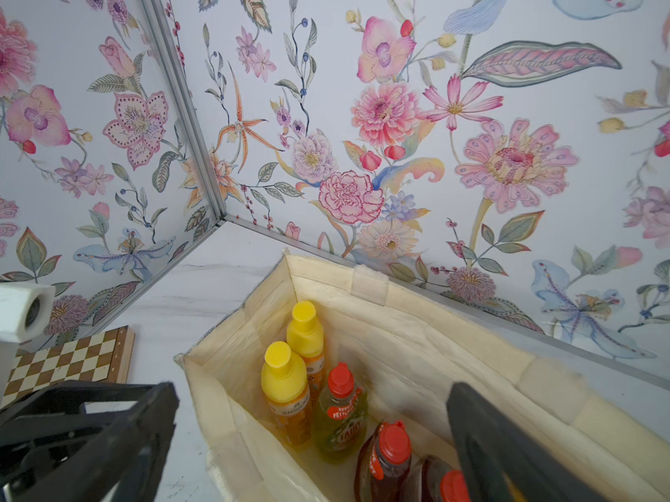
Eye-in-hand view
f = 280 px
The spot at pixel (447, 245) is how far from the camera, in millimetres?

595

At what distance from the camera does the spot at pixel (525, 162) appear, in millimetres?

452

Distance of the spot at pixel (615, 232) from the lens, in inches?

18.0

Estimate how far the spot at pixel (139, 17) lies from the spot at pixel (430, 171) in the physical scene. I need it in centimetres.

64.6

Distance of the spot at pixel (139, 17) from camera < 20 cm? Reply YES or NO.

NO.

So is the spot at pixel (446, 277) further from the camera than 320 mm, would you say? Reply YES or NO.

YES.

